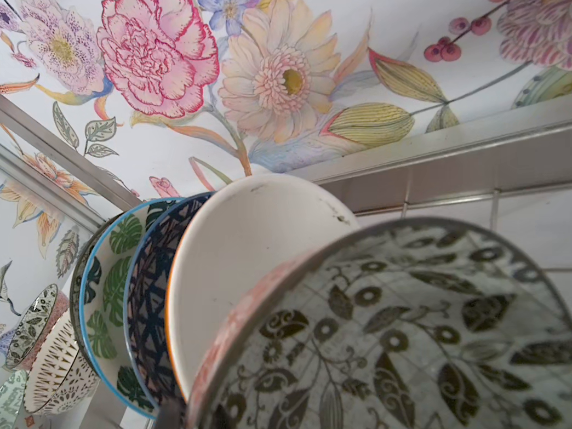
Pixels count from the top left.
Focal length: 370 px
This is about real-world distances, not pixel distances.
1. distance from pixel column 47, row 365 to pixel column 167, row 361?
32.8 centimeters
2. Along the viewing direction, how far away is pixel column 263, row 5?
Estimated at 28.5 centimeters.
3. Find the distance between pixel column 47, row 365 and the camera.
Maybe 37.3 centimeters.
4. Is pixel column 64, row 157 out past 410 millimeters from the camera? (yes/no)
no
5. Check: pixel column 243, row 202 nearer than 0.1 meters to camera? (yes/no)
no
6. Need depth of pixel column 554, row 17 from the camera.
Depth: 25.8 centimeters.
